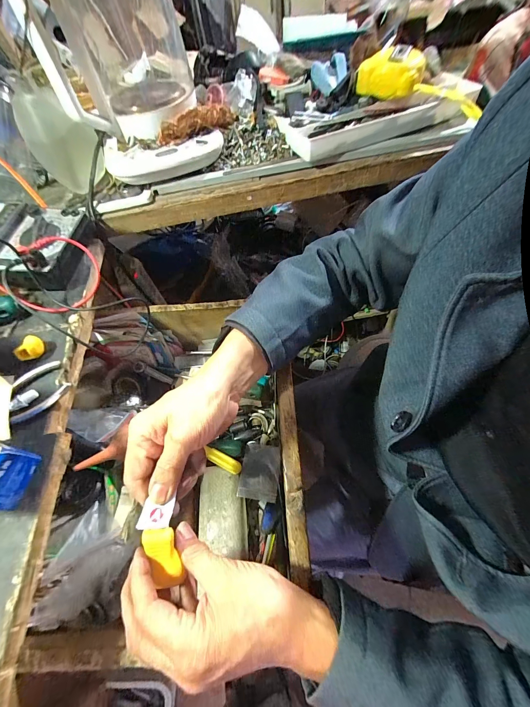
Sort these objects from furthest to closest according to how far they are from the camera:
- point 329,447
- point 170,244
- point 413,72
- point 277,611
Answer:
1. point 170,244
2. point 329,447
3. point 413,72
4. point 277,611

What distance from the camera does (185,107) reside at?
41.1 cm

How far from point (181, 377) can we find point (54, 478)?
222 millimetres

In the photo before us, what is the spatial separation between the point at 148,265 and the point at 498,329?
0.70 m

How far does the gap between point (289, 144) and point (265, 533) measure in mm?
527

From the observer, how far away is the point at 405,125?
16.07 inches

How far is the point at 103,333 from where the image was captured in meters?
0.44

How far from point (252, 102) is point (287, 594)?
0.60 meters

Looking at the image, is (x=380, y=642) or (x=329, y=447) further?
(x=329, y=447)

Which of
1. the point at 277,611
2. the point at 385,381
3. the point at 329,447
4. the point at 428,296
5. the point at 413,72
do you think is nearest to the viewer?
the point at 277,611

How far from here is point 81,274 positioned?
0.38 meters

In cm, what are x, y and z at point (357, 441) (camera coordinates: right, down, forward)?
(16.9, 16.0, 53.7)

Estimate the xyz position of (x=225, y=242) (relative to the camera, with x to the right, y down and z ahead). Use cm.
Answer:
(-9.7, -27.3, 72.6)

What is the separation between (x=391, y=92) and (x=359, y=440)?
53.1 centimetres

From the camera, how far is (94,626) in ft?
1.02

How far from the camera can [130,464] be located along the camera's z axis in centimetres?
25.2

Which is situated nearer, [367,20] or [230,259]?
[230,259]

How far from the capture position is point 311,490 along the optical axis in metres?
0.52

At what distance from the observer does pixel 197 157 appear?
0.40 m

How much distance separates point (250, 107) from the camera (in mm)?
439

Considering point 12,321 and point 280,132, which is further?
point 280,132

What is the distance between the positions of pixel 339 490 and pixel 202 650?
14.10 inches

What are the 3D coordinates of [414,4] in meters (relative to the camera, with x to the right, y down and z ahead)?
(0.777, -1.818, 1.534)
